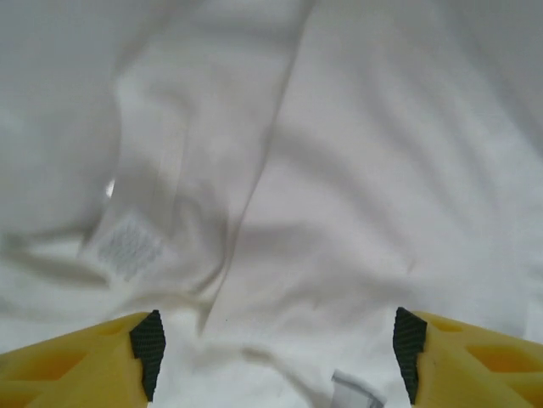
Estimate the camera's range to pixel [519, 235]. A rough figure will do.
18 cm

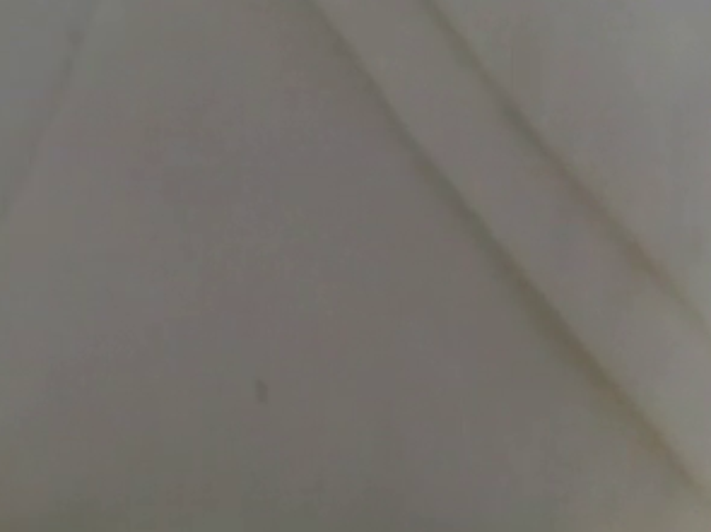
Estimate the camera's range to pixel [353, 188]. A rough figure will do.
11 cm

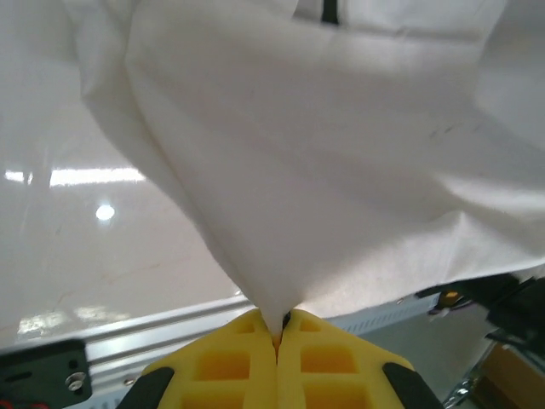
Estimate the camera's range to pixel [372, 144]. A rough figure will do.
24 cm

